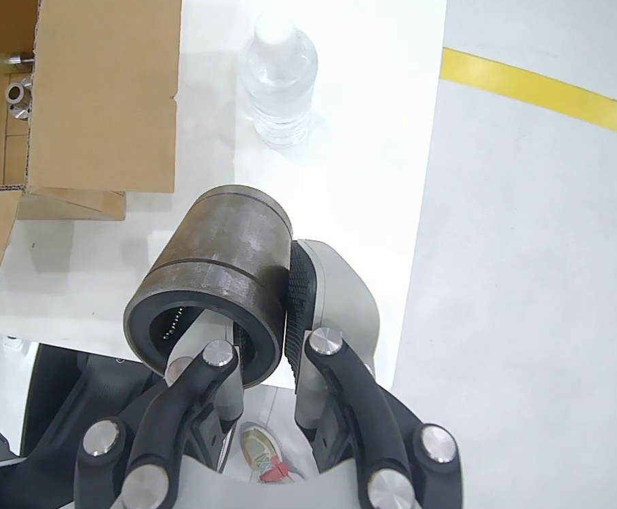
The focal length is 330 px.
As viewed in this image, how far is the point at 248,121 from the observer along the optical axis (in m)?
0.415

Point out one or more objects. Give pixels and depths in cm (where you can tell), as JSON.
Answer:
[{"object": "bottle", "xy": [280, 82], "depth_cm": 26.7}, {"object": "dark steel cylinder", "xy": [214, 284]}]

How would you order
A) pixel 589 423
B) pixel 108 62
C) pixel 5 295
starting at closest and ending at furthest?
pixel 108 62 → pixel 5 295 → pixel 589 423

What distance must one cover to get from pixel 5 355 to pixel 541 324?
4.648ft

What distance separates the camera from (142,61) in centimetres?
26.6

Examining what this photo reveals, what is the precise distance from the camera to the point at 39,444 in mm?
621

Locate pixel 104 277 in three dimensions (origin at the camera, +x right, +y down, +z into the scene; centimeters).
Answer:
(-26.9, 3.5, 40.9)

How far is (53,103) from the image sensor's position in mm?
254

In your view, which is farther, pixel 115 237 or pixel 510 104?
pixel 510 104

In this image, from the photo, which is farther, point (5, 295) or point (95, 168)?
point (5, 295)

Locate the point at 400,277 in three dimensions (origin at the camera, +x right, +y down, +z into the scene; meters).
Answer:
(0.111, 0.033, 0.417)

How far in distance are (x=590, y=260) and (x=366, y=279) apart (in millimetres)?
1017

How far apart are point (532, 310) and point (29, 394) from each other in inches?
52.39

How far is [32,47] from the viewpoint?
1.264 feet

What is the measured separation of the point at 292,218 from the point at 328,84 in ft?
0.589

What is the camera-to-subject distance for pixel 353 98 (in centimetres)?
41.8

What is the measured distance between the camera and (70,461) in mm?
598

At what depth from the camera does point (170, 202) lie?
0.411 meters
